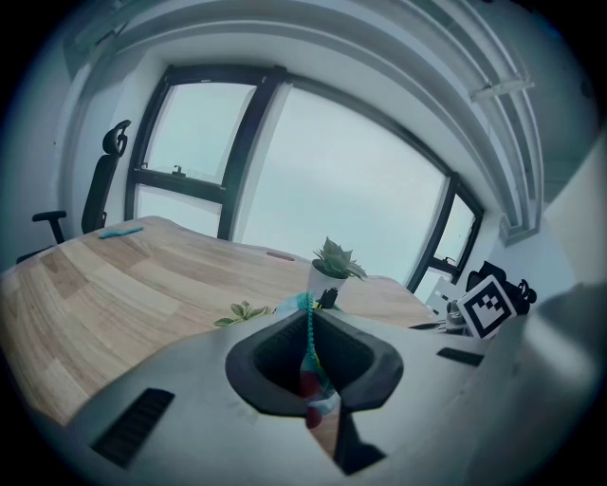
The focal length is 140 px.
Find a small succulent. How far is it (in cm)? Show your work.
Pixel: (336, 264)
Edge pixels: (316, 250), (364, 276)
Apparent size = sqrt((364 - 316)**2 + (276 - 250)**2) = 55 px
Actual size ~ 14.6 cm
Distance = focal length * actual size / apparent size = 140 * 14.6 / 55 = 37.2 cm
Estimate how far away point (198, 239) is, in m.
0.483
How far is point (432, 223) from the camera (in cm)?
108.5
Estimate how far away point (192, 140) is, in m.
0.676
